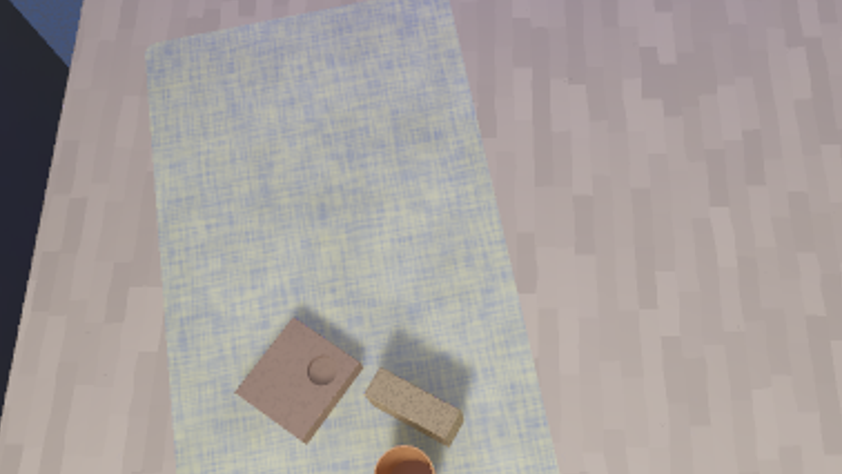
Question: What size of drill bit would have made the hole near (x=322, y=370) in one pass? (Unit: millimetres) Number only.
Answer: 26

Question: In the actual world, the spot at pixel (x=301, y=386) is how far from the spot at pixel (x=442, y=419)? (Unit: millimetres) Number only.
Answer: 126

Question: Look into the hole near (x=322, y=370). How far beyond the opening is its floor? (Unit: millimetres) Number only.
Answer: 7

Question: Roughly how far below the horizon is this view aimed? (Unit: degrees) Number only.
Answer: 66

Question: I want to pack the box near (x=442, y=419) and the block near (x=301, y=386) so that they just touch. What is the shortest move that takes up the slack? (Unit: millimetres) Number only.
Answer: 24

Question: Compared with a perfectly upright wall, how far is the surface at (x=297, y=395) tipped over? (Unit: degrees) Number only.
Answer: 90

